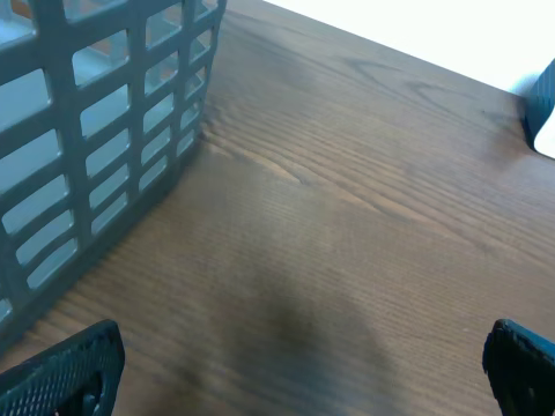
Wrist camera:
**Question:** Is the fingertip distance to the basket near (69,79) shorter than 8.3 inches? Write 1 for yes and 0 for no.
**Answer:** 1

